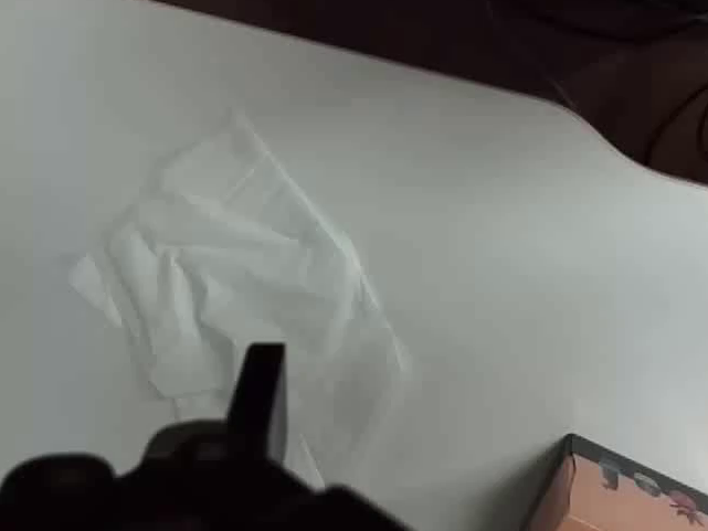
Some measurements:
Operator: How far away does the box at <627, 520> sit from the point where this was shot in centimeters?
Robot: 50.8 centimeters
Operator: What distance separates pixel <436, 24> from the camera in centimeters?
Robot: 139.4 centimeters
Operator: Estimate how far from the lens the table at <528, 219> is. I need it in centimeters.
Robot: 57.9 centimeters
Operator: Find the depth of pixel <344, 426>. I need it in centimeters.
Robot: 64.9 centimeters
